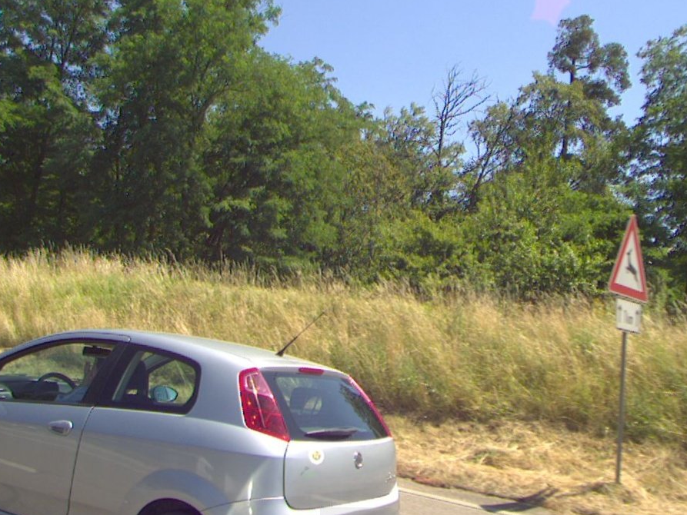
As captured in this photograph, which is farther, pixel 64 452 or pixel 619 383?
pixel 619 383

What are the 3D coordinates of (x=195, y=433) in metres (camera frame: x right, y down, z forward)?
(-0.81, 0.93, 4.09)

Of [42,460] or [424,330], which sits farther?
[424,330]

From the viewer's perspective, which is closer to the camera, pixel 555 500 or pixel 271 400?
pixel 271 400

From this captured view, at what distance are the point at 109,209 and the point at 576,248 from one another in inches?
716

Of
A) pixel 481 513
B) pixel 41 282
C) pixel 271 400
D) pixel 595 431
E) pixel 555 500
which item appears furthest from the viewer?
pixel 41 282

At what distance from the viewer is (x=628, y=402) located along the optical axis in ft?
36.1

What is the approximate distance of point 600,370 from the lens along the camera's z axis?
11.5 metres

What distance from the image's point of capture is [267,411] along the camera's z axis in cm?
380

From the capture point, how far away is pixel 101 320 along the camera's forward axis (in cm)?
1686

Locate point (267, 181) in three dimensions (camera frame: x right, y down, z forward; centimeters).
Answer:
(-358, -334, 3646)

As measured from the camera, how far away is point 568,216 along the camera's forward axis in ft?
95.3

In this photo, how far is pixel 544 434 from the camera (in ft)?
36.3

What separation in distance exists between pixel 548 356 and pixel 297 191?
71.0 feet

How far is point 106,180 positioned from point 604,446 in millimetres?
27352

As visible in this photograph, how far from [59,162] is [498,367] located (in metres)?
25.4

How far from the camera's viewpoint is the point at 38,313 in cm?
1885

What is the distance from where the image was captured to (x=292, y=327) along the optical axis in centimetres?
1487

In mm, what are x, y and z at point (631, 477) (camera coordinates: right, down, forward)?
(3721, 2744, 9534)

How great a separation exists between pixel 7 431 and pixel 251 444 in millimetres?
1888

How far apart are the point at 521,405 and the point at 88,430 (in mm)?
8693

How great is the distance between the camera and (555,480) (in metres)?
9.49

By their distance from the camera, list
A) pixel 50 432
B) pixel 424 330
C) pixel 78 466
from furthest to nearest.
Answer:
pixel 424 330 → pixel 50 432 → pixel 78 466
